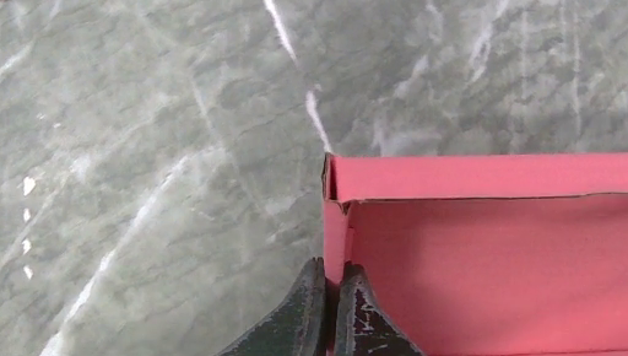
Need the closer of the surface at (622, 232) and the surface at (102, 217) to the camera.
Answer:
surface at (622, 232)
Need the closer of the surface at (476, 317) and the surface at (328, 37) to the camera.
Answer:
surface at (476, 317)
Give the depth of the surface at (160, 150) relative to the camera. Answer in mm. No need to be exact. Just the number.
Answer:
190
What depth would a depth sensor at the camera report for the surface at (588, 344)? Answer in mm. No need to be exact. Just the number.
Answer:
171
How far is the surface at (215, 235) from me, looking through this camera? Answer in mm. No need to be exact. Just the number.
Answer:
185
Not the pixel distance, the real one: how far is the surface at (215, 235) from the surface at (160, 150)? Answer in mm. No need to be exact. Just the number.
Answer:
35
